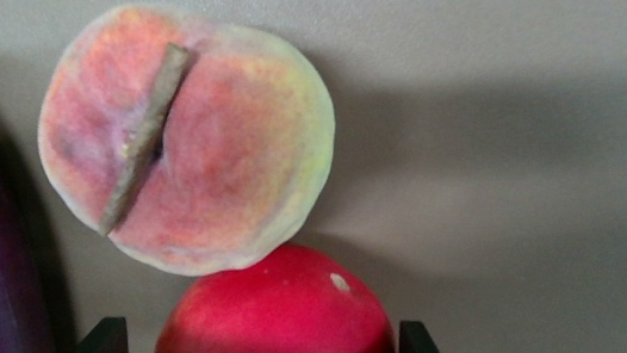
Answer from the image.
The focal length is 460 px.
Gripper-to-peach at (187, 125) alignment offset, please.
left: 0.6 inches and up: 2.9 inches
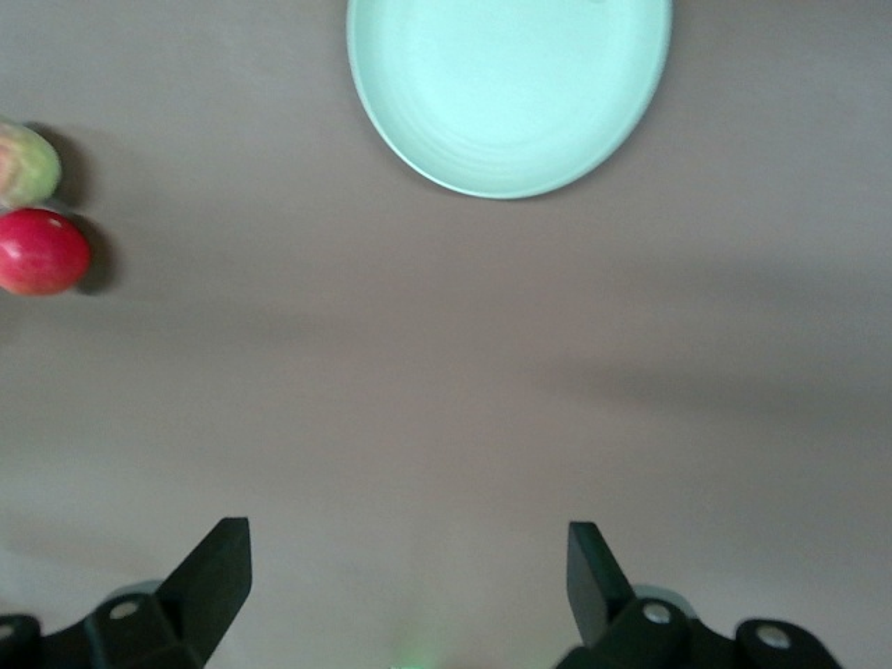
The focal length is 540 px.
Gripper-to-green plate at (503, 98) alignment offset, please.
right: 2.2 inches and up: 8.4 inches
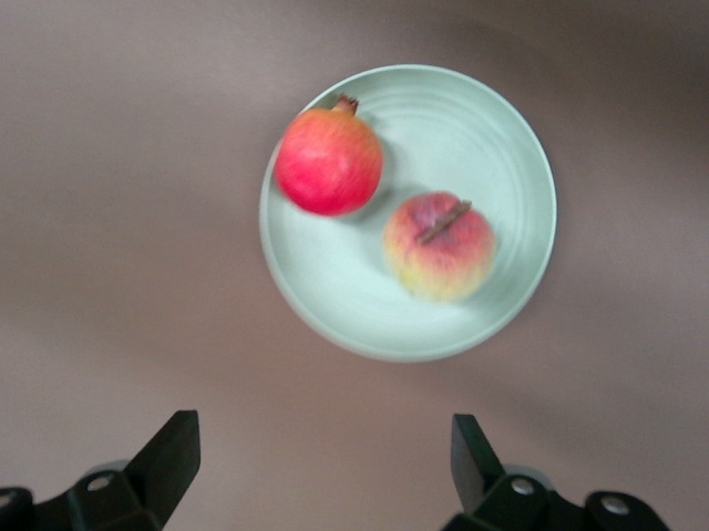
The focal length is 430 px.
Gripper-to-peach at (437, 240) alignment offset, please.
right: 2.7 inches and up: 2.4 inches
